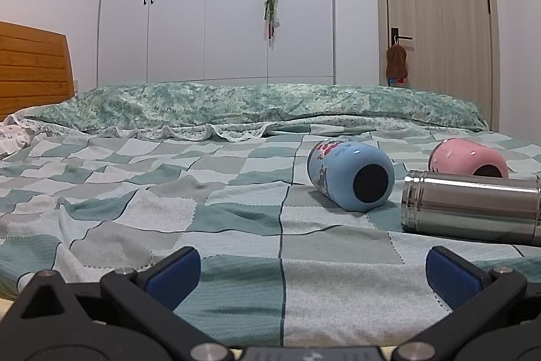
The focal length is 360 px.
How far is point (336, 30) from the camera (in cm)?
222.8
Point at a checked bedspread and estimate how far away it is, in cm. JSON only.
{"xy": [221, 206], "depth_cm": 40.2}
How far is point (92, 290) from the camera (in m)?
0.081
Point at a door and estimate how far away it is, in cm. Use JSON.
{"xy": [440, 2], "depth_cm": 221.5}
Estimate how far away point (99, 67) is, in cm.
219.4
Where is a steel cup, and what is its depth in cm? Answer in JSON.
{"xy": [478, 209], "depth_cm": 29.6}
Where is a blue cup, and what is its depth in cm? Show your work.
Location: (352, 175)
Edge pixels: (339, 206), (359, 142)
Size in pixels = √((359 − 339)² + (206 − 142)²) = 67 px
True size ≈ 7.8 cm
Depth = focal length × true size ÷ size in pixels = 360 × 7.8 ÷ 67 = 41.9 cm
